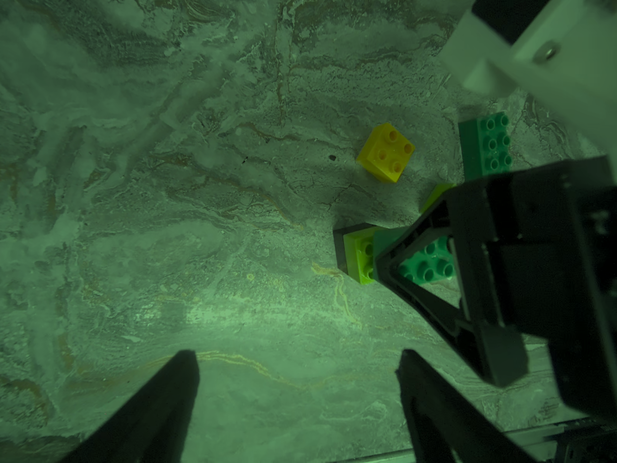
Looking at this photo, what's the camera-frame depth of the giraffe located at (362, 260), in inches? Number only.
7.3

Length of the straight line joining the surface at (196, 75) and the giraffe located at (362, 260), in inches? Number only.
6.5

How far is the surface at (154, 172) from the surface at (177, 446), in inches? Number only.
5.8

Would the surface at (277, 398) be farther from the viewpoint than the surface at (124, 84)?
yes

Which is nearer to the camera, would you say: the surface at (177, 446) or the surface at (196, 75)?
surface at (177, 446)

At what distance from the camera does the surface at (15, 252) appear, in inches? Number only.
6.0

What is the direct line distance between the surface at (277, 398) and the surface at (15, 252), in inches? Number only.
8.1

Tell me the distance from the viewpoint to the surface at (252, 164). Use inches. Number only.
7.5

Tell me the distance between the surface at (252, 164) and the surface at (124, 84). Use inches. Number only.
3.6

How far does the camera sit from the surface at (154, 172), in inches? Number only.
6.7

